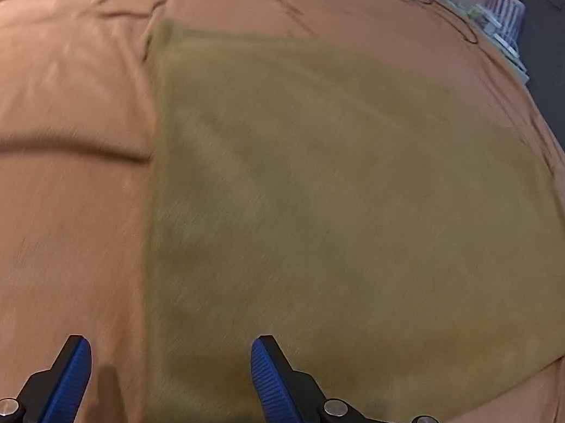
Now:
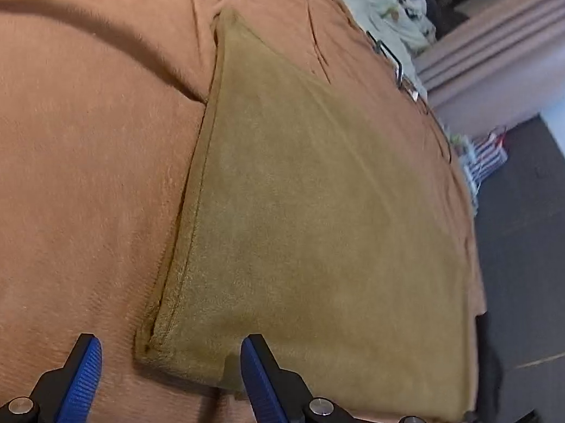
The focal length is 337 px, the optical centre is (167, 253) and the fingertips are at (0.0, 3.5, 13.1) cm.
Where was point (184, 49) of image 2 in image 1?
[119, 106]
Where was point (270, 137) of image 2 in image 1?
[241, 149]
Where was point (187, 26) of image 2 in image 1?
[118, 74]
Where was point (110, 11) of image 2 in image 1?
[32, 115]
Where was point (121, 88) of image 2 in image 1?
[63, 196]
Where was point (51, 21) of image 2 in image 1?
out of view
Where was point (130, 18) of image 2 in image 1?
[55, 107]
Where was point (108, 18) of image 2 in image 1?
[28, 131]
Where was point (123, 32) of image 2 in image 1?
[46, 137]
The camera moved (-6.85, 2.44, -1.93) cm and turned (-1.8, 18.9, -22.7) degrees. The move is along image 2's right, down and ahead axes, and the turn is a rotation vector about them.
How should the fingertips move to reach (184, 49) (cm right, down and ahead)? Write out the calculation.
Same point in image 1: (119, 106)
Lens distortion: significant, but it mostly cancels in the depth
With the camera's turn undone = (119, 106) rotated by (1.8, -18.9, 22.7) degrees = (69, 51)
Shift in x = 69 - 184 = -115 px
Pixels from centre = 69 - 167 = -98 px
Depth = (focal length * move right - pixels from centre * move ahead) / shift = (337 * (-6.85) - (-98) * (-1.93)) / (-115) = (-2308.45 - 189.14) / (-115) = -2497.59 / (-115) = 21.7 cm
Right of the camera ~ 1.3 cm
Down from the camera ~ -15.2 cm
Offset = (right, down, depth) - fingertips = (1.3, -15.2, 21.7) - (0.0, 3.5, 13.1) = (1.3, -18.7, 8.6) cm
Between the fingers? no
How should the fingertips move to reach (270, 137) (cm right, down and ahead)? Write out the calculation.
Same point in image 1: (241, 149)
Lens distortion: significant, but it mostly cancels in the depth
With the camera's turn undone = (241, 149) rotated by (1.8, -18.9, 22.7) degrees = (167, 156)
Shift in x = 167 - 270 = -103 px
Pixels from centre = 167 - 167 = 0 px
Depth = (focal length * move right - pixels from centre * move ahead) / shift = (337 * (-6.85) - 0 * (-1.93)) / (-103) = (-2308.45 - 0) / (-103) = -2308.45 / (-103) = 22.4 cm
Right of the camera ~ 7.4 cm
Down from the camera ~ -8.4 cm
Offset = (right, down, depth) - fingertips = (7.4, -8.4, 22.4) - (0.0, 3.5, 13.1) = (7.4, -11.9, 9.3) cm
Between the fingers? no
